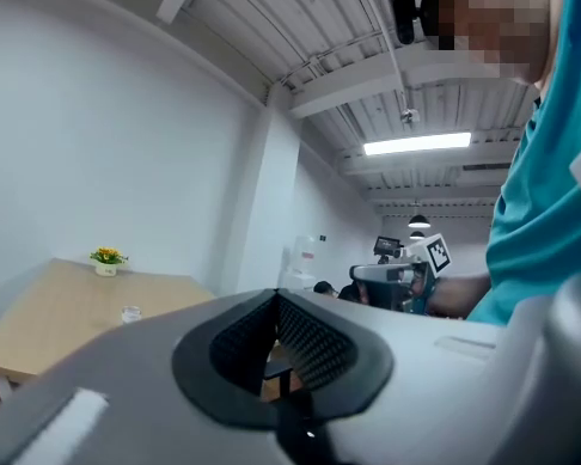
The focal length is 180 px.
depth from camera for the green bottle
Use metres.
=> green bottle not visible
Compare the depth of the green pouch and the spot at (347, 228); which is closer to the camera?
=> not in frame
Say the depth of the spot at (127, 140). Use metres.
=> 0.81
